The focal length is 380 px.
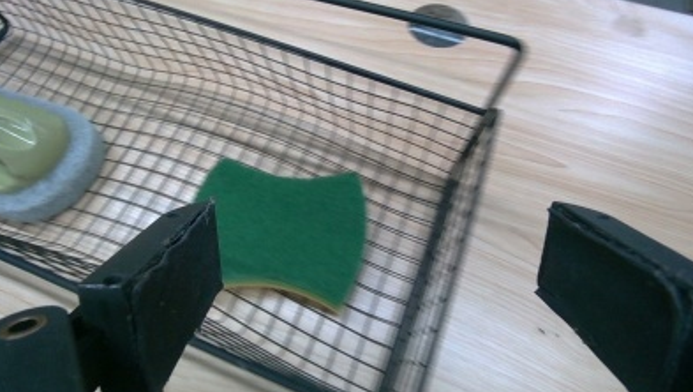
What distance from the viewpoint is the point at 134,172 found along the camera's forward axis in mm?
254

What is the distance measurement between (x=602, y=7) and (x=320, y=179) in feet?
0.95

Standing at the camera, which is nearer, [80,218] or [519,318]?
[519,318]

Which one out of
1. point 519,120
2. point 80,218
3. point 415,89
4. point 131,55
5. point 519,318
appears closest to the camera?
point 415,89

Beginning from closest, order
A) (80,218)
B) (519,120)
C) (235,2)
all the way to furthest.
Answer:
(80,218), (519,120), (235,2)

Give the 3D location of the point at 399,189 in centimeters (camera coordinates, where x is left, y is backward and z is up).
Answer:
(-3.4, -24.8, 0.4)

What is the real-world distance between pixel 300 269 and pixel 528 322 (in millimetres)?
130

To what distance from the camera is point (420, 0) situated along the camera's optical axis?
1.057ft

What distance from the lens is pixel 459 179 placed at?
0.814 ft

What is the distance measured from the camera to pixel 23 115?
0.23 m

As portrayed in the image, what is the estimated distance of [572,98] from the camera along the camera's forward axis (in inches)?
10.99

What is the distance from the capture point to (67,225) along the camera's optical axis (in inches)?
9.36

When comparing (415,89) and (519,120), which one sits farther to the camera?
(519,120)

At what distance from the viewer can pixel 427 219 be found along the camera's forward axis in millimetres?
239

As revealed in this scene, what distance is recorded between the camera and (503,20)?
312 mm

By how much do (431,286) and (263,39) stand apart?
0.540ft

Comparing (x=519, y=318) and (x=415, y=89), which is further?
(x=519, y=318)

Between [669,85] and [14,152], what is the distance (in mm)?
438

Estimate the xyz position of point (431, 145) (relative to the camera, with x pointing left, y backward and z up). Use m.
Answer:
(-0.058, -0.261, 0.034)

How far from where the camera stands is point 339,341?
0.21 meters

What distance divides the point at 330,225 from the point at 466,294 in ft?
0.29

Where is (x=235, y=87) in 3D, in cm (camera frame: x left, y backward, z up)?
(8.1, -27.8, 7.9)

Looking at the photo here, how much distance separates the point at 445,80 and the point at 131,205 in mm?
235
